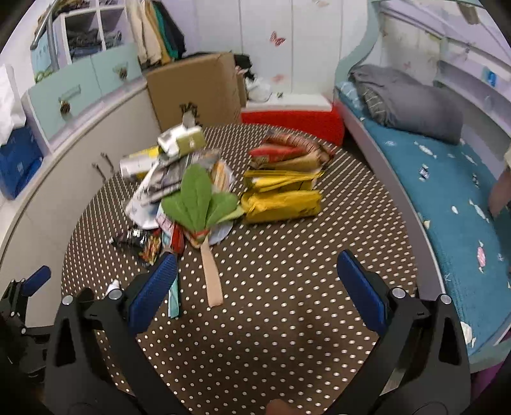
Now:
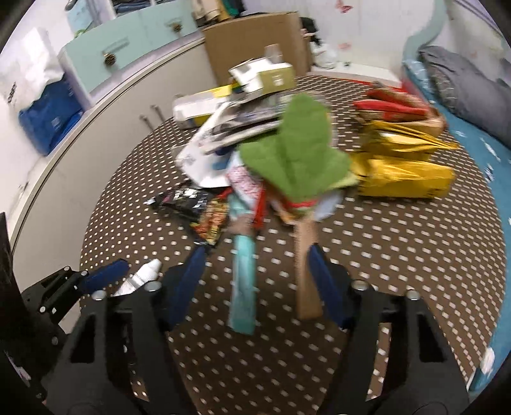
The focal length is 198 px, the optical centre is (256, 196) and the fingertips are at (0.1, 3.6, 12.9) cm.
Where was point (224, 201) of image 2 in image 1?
[158, 237]
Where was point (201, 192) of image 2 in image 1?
[143, 232]
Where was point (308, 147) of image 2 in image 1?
[198, 200]
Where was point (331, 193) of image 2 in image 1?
[225, 224]
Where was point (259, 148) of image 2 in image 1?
[171, 202]
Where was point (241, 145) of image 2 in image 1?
[162, 199]
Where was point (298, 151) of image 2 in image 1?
[192, 203]
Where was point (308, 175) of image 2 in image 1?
[200, 217]
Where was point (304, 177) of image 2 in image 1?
[197, 219]
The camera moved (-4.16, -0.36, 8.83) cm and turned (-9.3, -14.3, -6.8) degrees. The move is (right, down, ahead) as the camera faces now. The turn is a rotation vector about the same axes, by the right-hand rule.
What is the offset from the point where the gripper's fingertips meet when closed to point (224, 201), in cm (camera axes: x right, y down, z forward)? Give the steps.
Match in image 1: (158, 237)
Lens distortion: too large to triangulate
Estimated depth ≈ 16.8 cm
Right of the camera = (x − centre x) × depth / focal length = (224 − 256) × 16.8 / 198 = -2.7 cm
Down from the camera = (y − centre y) × depth / focal length = (201 − 196) × 16.8 / 198 = 0.4 cm
Offset = (right, down, depth) − fingertips = (-2.7, 0.4, 16.8) − (0.1, 3.6, 12.9) = (-2.8, -3.2, 3.9) cm
Between the fingers? no
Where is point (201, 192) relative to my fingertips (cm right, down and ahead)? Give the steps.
Match in image 1: (143, 232)
Lens distortion: too large to triangulate
Estimated depth ≈ 17.9 cm
Right of the camera ≈ -5.2 cm
Down from the camera ≈ -0.4 cm
Offset = (right, down, depth) − fingertips = (-5.2, -0.4, 17.9) − (0.1, 3.6, 12.9) = (-5.3, -4.0, 5.0) cm
Between the fingers? no
